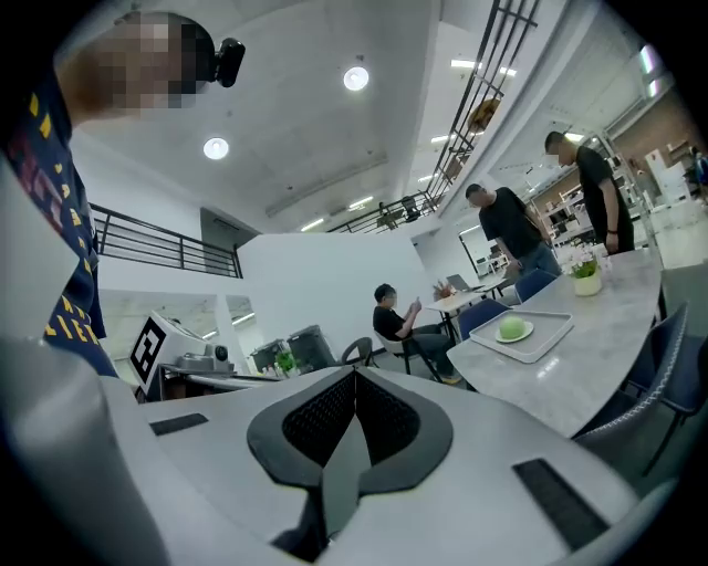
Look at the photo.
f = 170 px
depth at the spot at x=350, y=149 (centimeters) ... 461.1
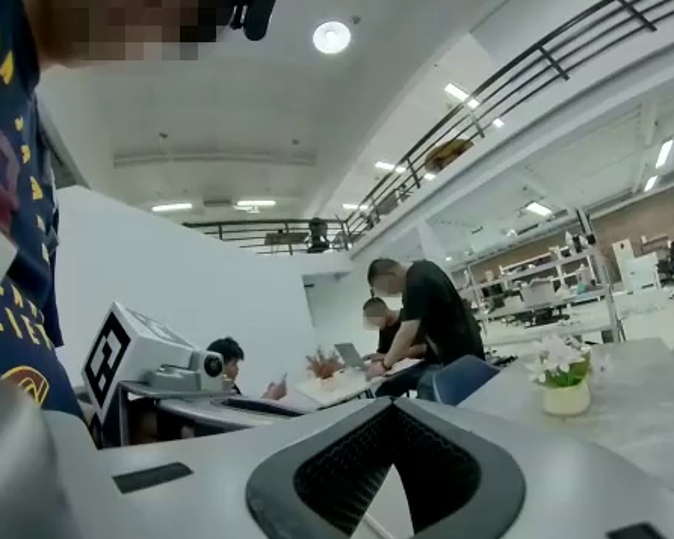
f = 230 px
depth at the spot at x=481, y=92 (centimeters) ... 224.7
